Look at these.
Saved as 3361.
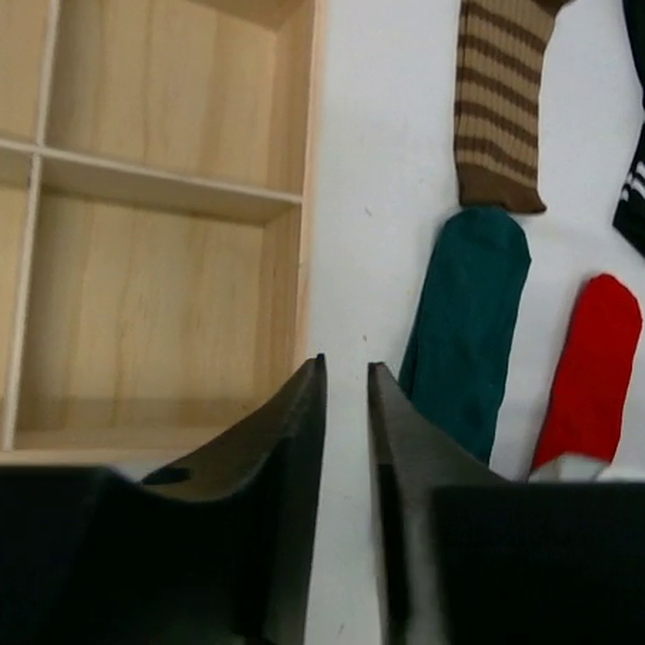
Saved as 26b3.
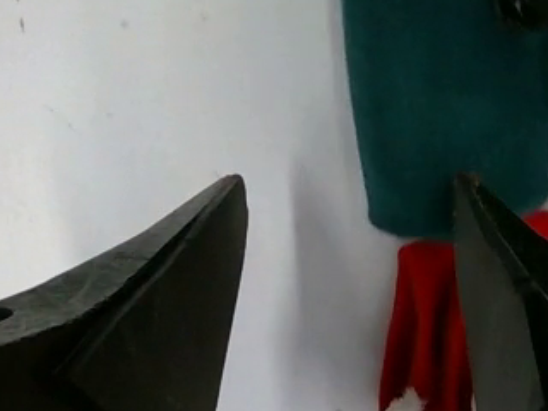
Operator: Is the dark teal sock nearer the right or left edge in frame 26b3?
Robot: Right
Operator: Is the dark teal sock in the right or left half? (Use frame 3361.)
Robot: Right
